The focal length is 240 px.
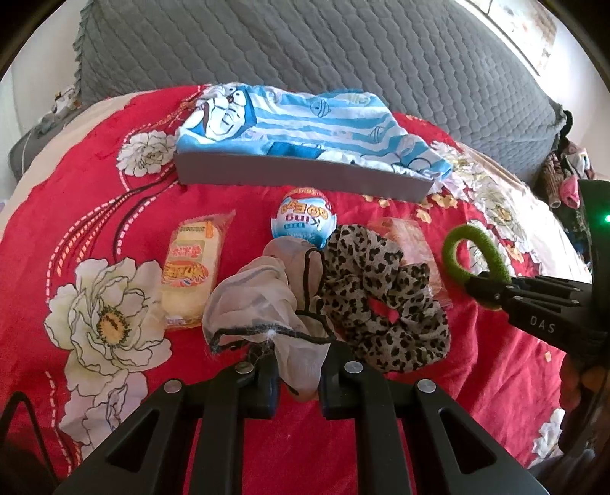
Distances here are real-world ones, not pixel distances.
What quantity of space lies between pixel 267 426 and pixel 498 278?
0.207 metres

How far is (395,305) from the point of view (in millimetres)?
130

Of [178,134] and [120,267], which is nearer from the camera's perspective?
[120,267]

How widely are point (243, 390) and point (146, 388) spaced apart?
94 mm

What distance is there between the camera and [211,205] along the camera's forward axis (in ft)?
0.689

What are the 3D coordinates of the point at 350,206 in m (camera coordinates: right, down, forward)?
(0.051, -0.056, 0.235)

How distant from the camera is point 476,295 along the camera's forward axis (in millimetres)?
164

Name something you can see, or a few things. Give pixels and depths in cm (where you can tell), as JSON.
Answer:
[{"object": "blue-and-red chocolate egg", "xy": [303, 221], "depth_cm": 17.0}, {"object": "grey quilted cushion", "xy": [305, 49]}, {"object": "leopard-print scrunchie", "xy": [381, 297], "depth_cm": 13.2}, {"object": "sheer beige scrunchie", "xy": [263, 300], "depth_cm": 9.2}, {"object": "grey box", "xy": [301, 175], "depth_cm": 23.2}, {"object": "red floral bedspread", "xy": [95, 236]}]

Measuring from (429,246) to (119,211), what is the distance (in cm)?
32.0

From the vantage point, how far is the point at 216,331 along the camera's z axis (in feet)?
0.297

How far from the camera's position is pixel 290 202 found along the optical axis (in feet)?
0.582

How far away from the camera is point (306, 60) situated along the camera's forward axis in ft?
1.451

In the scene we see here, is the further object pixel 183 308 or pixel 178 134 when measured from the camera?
pixel 178 134

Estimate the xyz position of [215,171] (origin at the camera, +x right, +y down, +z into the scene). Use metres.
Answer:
(-0.087, -0.090, 0.215)

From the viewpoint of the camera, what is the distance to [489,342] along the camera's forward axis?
0.532ft

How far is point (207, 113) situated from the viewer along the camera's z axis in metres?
0.241

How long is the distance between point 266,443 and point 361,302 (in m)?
0.104

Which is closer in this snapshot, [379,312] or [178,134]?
[379,312]
